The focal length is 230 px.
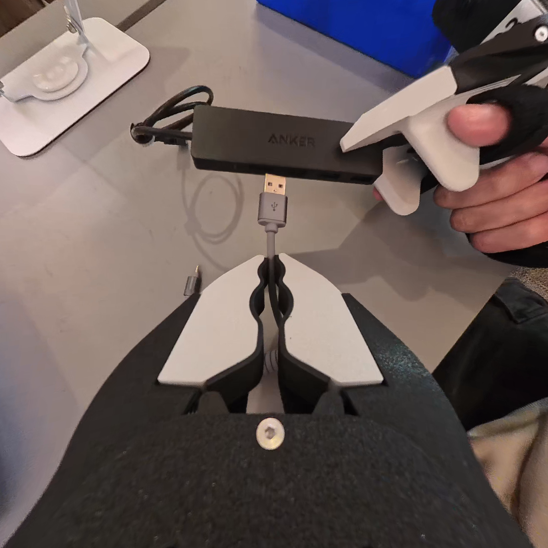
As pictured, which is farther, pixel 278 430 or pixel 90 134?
pixel 90 134

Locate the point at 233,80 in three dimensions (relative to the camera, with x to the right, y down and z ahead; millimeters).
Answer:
(-51, -247, 293)

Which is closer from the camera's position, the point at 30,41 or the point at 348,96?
the point at 348,96

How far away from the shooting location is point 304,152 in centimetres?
12.7

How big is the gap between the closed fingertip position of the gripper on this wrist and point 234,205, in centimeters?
12.4

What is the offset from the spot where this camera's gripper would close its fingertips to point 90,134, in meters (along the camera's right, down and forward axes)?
(-0.233, -0.169, 0.150)

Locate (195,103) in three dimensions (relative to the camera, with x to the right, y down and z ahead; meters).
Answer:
(-0.071, -0.154, 0.208)

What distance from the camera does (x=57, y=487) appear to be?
0.147ft

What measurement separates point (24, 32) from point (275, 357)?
634 millimetres

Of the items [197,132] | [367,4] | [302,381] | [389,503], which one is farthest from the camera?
[367,4]

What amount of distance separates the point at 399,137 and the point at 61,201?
1.146 feet

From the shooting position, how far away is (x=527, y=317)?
0.323m

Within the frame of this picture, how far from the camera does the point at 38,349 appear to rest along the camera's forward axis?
221 millimetres

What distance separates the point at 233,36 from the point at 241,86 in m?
0.096

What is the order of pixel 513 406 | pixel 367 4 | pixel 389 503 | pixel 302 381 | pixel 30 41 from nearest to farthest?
pixel 389 503, pixel 302 381, pixel 367 4, pixel 513 406, pixel 30 41

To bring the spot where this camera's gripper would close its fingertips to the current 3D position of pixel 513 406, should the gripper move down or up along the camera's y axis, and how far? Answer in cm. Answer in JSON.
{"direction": "down", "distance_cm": 17.7}

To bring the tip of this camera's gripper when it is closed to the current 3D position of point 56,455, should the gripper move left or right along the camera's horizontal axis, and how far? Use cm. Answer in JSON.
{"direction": "left", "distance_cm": 18.2}

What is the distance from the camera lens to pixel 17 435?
201 mm

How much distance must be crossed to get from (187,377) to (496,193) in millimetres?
185

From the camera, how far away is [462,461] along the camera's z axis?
4.8cm

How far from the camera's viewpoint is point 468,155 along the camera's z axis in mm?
120

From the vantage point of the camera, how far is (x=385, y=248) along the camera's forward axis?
213 mm

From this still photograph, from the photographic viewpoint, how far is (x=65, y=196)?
0.269 meters

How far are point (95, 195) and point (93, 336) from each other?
0.527 feet

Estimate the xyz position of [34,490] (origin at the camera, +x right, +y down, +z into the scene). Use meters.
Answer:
(-0.195, 0.177, 0.188)

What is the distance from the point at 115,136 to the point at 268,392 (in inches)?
13.62
